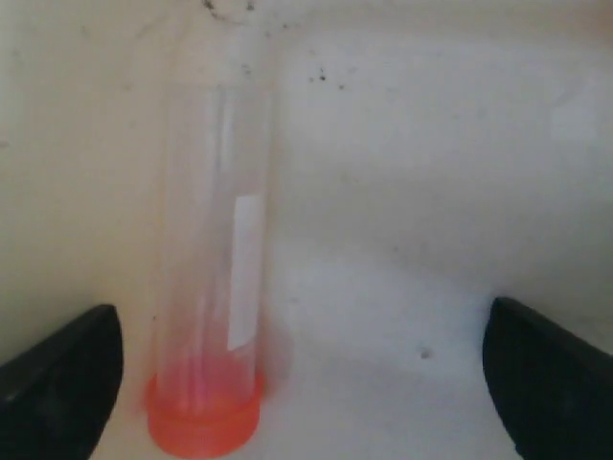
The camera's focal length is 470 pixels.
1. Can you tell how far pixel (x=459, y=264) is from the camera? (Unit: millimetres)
109mm
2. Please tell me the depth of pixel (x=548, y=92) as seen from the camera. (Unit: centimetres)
9.6cm
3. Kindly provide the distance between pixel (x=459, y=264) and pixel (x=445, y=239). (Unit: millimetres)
7mm
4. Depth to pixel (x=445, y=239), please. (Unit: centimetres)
10.8cm
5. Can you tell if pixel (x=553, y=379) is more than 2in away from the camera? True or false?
True
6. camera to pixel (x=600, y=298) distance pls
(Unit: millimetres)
102mm
